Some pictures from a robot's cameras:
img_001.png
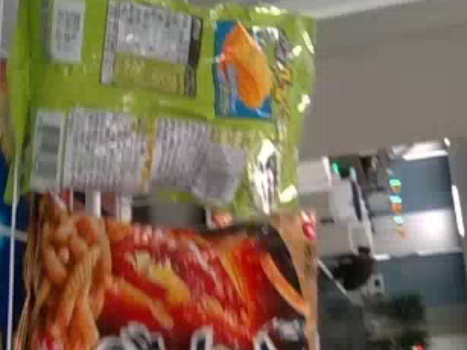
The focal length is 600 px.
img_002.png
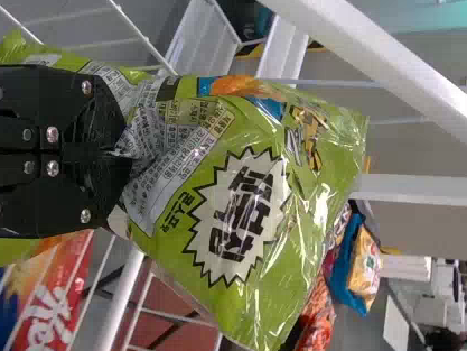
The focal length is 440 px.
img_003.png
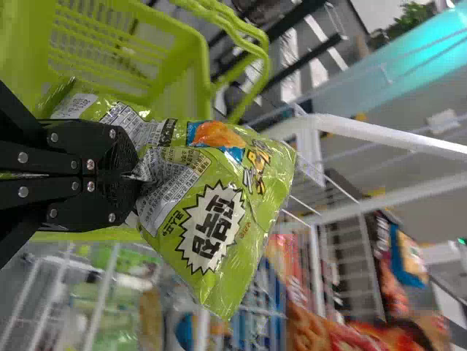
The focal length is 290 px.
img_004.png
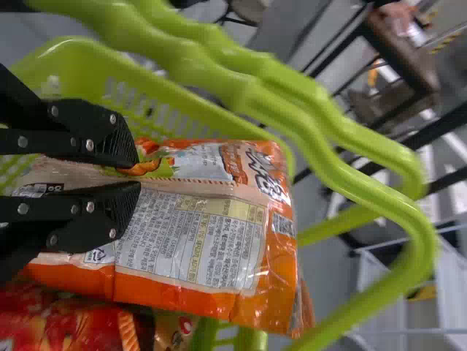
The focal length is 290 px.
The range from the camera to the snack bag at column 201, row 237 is 7 inches.
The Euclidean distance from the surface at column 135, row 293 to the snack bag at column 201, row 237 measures 2 inches.
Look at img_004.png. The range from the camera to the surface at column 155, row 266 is 7 inches.
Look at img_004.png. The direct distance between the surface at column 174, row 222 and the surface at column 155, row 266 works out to 1 inch.
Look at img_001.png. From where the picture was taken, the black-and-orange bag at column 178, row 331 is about 14 inches away.
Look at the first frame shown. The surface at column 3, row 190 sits 16 inches from the camera.
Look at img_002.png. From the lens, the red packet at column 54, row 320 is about 13 inches away.
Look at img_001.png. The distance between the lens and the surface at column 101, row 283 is 14 inches.
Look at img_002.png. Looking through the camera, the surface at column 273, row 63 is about 63 inches away.
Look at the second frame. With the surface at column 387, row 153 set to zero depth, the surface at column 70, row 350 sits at -45 inches.
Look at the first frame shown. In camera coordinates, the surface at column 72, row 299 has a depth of 14 inches.
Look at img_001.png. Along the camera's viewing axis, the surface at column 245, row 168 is 17 inches out.
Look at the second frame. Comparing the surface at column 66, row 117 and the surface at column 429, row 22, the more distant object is the surface at column 429, row 22.
